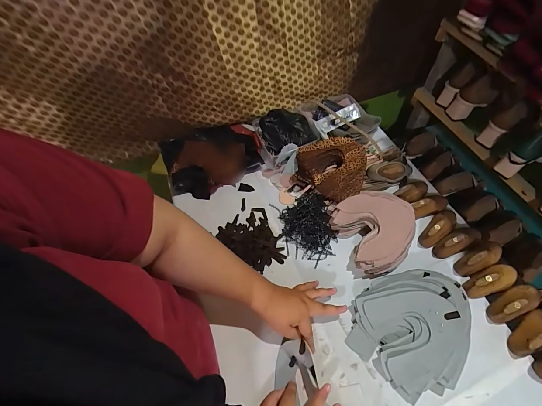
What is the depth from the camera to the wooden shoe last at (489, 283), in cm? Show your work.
Opposite edges: (466, 294), (515, 269)
Actual size across the view: about 12.4 cm
Apparent size = sqrt((515 - 466)^2 + (294 - 269)^2) = 55 px
Focal length: about 270 px
Depth = focal length * actual size / apparent size = 270 * 12.4 / 55 = 60.9 cm
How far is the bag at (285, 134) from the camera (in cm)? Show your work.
Opposite edges: (261, 138), (307, 119)
Actual size across the view: about 14.4 cm
Apparent size = sqrt((307 - 261)^2 + (138 - 119)^2) = 50 px
Depth = focal length * actual size / apparent size = 270 * 14.4 / 50 = 77.8 cm
